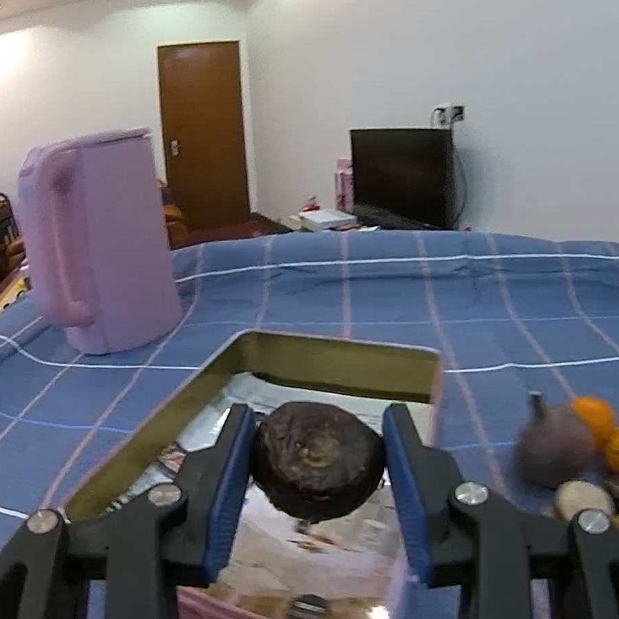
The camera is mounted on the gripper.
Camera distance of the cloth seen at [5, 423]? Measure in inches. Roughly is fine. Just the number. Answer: 10
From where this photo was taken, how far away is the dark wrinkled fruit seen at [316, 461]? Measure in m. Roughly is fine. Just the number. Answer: 0.10
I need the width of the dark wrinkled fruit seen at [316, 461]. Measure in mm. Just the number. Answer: 35
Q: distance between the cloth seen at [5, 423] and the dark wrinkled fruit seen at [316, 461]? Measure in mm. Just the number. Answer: 307
